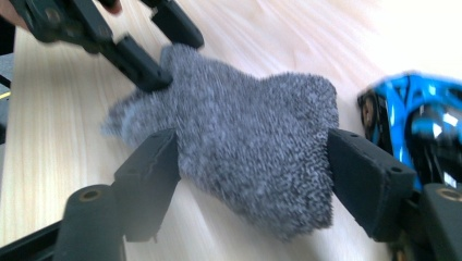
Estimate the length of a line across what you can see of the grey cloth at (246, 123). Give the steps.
Physical span ≈ 7.9 cm
Endpoints: (205, 191), (276, 75)
Apparent span = √((276 - 205)² + (191 - 75)²) = 136 px
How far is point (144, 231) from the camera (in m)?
0.07
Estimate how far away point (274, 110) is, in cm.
12.2
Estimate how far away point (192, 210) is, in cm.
14.4
